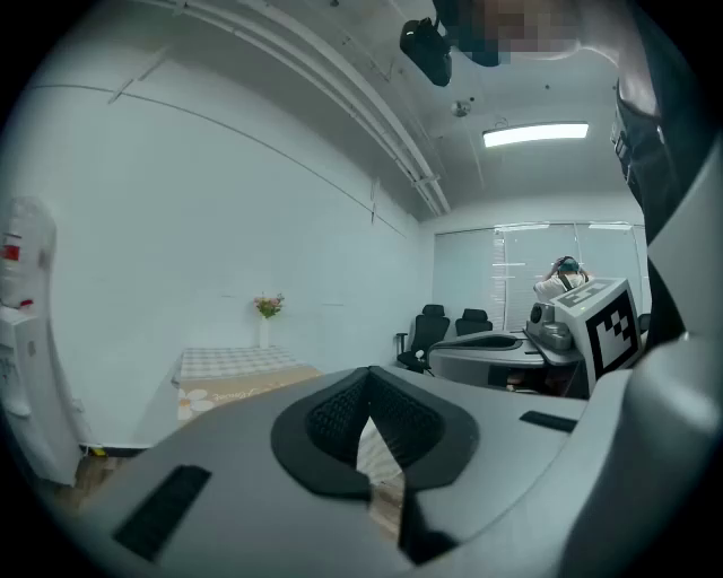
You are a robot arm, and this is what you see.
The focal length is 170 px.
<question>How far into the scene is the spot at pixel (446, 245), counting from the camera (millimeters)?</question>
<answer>~2407 millimeters</answer>
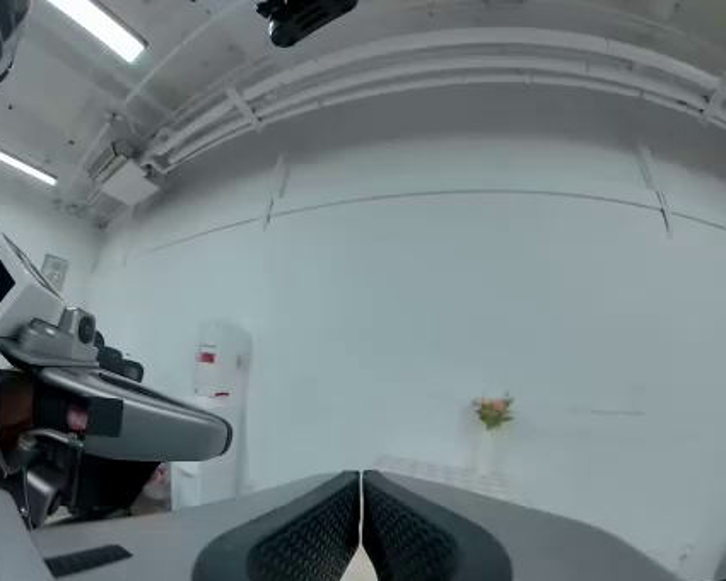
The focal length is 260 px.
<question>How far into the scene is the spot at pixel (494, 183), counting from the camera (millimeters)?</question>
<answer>~1243 millimeters</answer>
